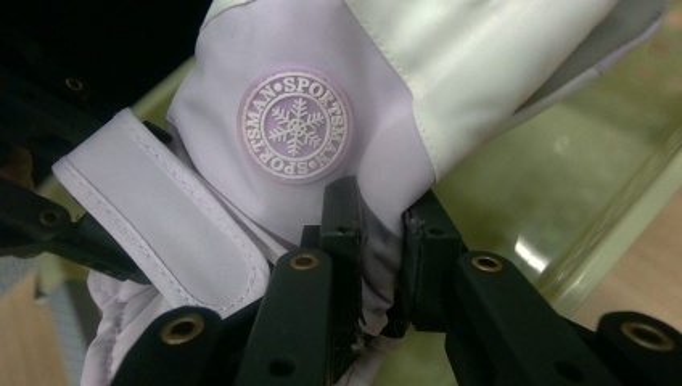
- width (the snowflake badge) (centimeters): 2.8
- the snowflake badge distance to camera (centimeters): 9.1
